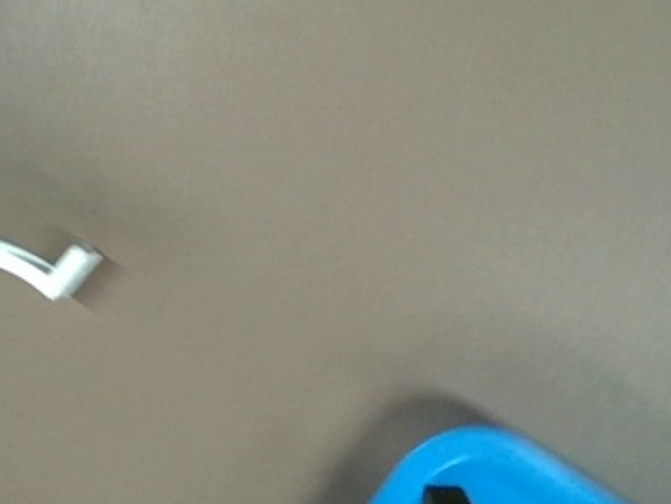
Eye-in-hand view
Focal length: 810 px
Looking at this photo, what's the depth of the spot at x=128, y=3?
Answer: 0.349 m
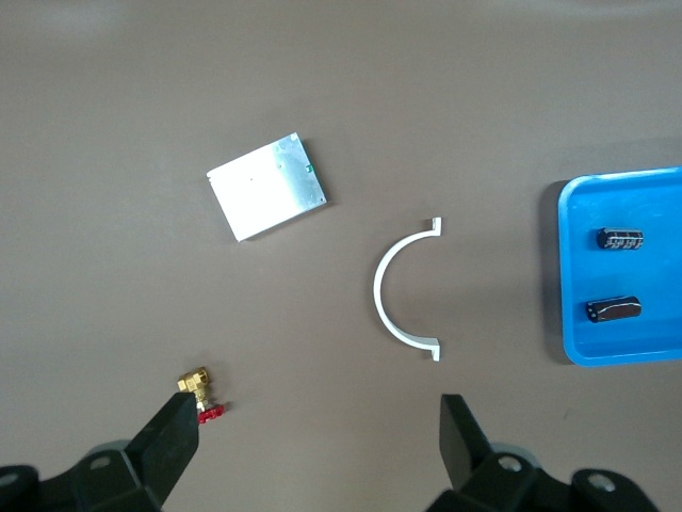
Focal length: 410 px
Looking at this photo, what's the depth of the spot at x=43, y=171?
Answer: 0.575 m
